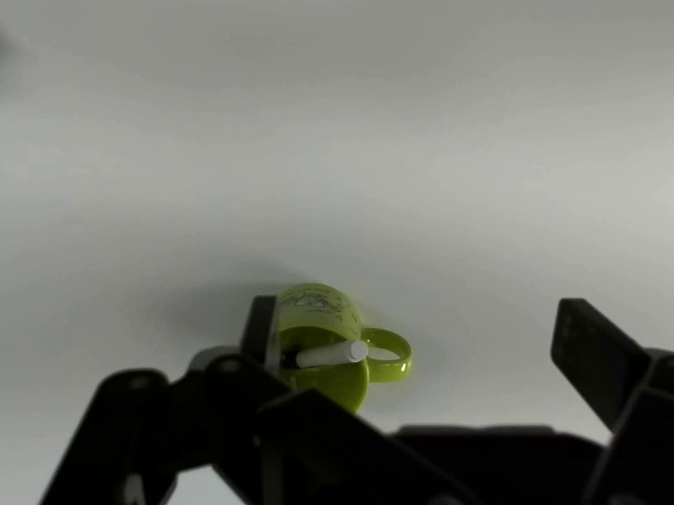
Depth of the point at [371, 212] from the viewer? Somewhere near 43.1 cm.
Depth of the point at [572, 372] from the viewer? Somewhere near 15.1 cm.
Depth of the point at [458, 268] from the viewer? Somewhere near 44.2 cm.
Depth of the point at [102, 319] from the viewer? Somewhere near 45.5 cm.
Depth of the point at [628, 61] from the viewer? Somewhere near 40.5 cm.
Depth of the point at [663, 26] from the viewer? Somewhere near 39.9 cm.
